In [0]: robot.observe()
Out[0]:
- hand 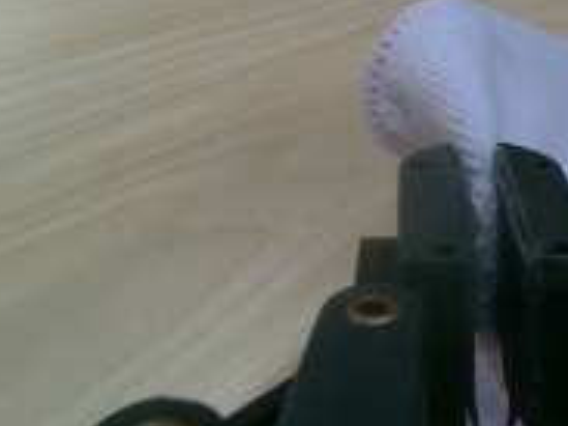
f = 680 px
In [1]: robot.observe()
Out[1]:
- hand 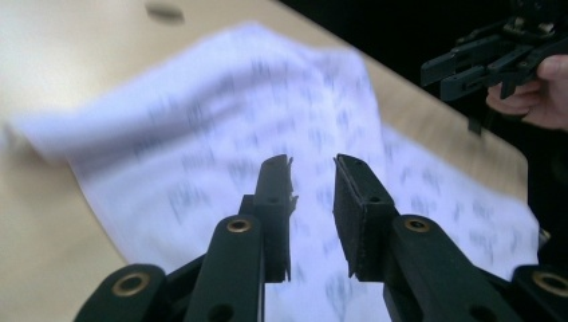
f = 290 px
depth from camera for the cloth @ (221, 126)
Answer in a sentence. The cloth @ (221, 126) sits about 278 mm away.
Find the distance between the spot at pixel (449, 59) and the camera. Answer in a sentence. It's about 316 mm away.
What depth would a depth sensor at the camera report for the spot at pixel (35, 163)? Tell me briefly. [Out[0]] Approximately 188 mm.
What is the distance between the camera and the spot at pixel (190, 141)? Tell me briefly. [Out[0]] Looks like 205 mm.
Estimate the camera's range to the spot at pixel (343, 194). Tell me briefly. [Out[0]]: 206 mm from the camera.
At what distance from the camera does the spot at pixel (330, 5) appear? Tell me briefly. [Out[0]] 267 mm from the camera.
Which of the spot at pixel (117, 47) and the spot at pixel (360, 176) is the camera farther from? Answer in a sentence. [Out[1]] The spot at pixel (117, 47) lies farther out.
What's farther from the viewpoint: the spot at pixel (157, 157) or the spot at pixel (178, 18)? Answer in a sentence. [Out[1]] It's the spot at pixel (178, 18).
